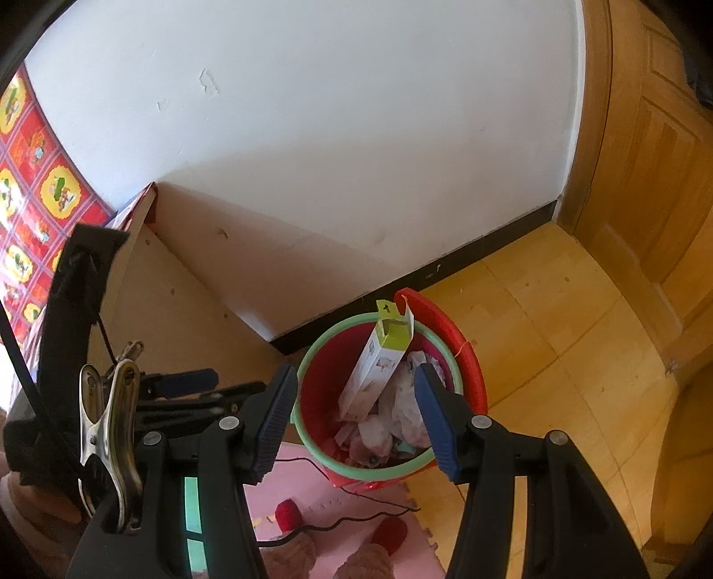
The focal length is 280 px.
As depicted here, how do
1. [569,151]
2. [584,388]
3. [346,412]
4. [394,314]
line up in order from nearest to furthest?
1. [394,314]
2. [346,412]
3. [584,388]
4. [569,151]

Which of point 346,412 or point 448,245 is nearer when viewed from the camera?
point 346,412

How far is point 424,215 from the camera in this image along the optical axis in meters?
0.75

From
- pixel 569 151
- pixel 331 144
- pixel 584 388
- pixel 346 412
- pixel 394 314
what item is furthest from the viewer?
pixel 569 151

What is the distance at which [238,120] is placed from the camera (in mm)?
384

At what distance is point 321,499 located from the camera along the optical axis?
692 mm

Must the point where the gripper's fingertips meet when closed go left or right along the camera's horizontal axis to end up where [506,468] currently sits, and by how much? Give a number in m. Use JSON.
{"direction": "right", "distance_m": 0.038}

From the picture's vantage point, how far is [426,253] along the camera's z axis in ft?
2.89

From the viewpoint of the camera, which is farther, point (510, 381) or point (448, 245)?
point (448, 245)

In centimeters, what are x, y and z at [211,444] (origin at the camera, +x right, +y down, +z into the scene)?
(-4.2, 4.1, 6.3)

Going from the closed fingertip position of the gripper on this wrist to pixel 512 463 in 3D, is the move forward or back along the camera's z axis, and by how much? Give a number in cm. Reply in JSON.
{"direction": "back", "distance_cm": 7.4}

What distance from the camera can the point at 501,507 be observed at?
0.04 meters

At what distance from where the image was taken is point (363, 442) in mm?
425

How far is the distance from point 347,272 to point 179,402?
714 millimetres

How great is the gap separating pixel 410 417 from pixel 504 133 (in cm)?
77.2

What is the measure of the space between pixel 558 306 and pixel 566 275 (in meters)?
0.17

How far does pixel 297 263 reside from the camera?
2.327ft

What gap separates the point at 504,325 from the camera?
0.85 metres

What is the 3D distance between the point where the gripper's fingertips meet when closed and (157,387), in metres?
0.16

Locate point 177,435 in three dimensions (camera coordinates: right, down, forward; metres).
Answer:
(-0.081, 0.061, 0.093)

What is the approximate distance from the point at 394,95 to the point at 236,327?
2.213 ft

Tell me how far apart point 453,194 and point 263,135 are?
54.6cm

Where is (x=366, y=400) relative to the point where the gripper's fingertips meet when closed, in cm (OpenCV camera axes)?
(1.5, 12.7, 30.0)

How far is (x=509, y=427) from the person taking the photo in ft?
2.22

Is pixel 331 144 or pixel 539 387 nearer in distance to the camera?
pixel 331 144

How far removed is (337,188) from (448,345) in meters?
0.41

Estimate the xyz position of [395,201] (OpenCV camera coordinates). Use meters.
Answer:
(0.101, -0.257, 0.674)
